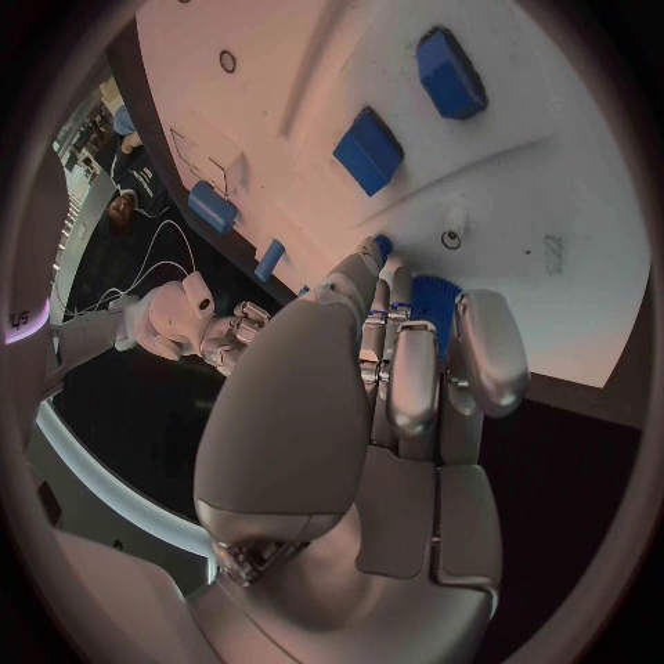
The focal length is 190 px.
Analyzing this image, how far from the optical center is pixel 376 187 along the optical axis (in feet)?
0.210

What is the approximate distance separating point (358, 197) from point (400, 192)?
2.6 cm

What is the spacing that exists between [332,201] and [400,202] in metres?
0.044

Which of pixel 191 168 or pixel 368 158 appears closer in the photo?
pixel 368 158

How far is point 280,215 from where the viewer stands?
6.43 inches

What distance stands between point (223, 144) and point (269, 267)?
0.345 feet

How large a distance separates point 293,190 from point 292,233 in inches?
1.97

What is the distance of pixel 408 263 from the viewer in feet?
0.415

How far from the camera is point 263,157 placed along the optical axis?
0.112 m

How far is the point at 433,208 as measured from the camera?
8.2 cm

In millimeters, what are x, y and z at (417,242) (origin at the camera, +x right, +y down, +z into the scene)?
(52, -45, 107)

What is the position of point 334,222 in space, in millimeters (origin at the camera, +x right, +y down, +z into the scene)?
(-1, -67, 134)

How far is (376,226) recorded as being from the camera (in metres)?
0.116

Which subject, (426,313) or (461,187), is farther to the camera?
(426,313)

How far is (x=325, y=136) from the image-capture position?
0.075m

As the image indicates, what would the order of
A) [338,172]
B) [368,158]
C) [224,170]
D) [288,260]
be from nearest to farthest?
1. [368,158]
2. [338,172]
3. [224,170]
4. [288,260]

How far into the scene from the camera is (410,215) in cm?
9.5

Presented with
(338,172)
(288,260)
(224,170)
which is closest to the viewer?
(338,172)

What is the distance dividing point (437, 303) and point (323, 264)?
120mm

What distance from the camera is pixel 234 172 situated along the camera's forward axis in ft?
0.412

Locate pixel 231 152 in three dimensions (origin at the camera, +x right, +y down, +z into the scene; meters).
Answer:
(-0.083, -0.115, 0.111)

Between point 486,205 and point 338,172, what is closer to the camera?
point 486,205

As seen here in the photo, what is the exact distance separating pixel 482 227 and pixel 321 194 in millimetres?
97
